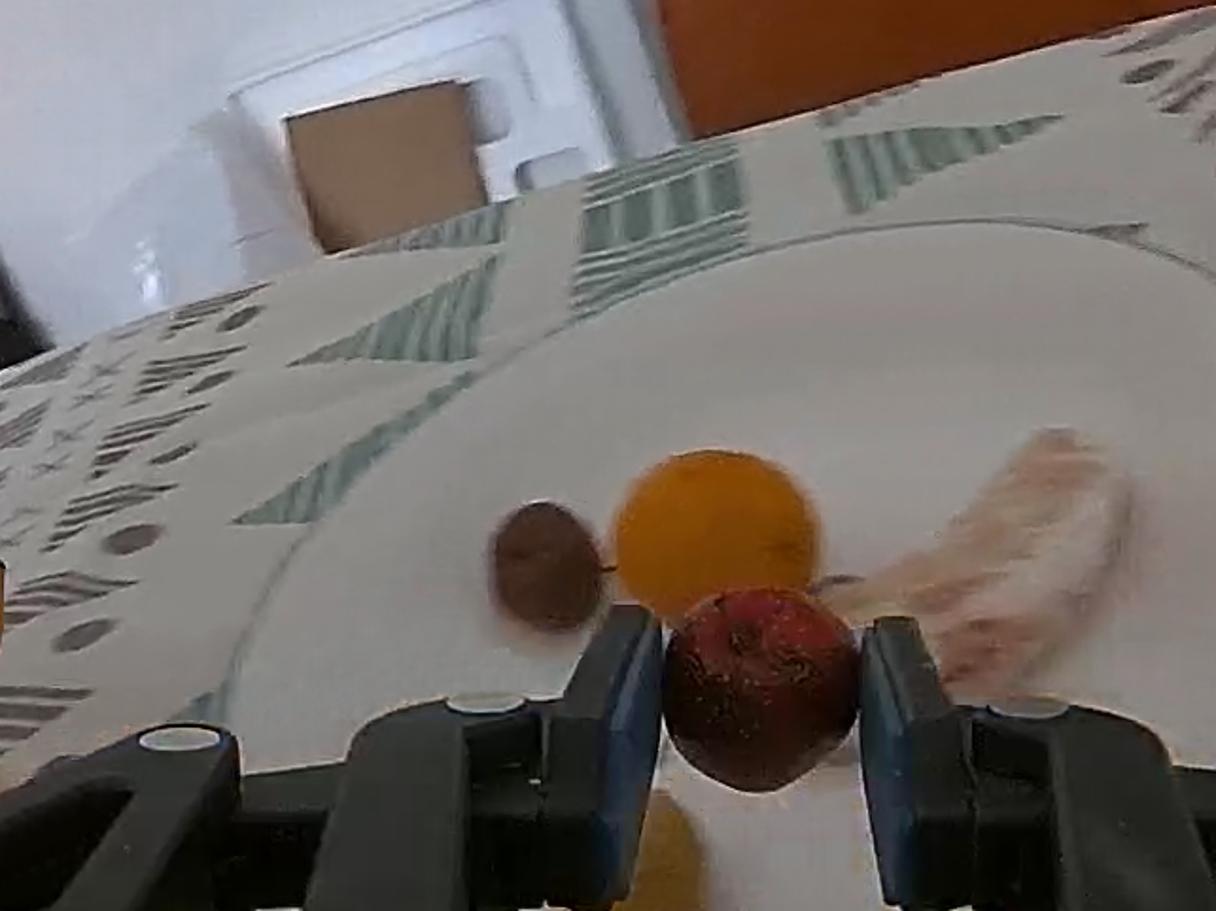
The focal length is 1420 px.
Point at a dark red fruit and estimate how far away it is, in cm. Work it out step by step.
Position in the image: (761, 687)
Endpoints: (763, 588), (763, 792)
Size in pixels = 792 - 588 = 204 px
True size ≈ 1.9 cm
Distance from the camera = focal length * true size / size in pixels = 1420 * 1.9 / 204 = 13.2 cm
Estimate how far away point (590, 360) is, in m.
0.328
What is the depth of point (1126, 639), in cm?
23.0
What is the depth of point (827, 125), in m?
0.488
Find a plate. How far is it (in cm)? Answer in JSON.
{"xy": [1203, 380], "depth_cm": 25.5}
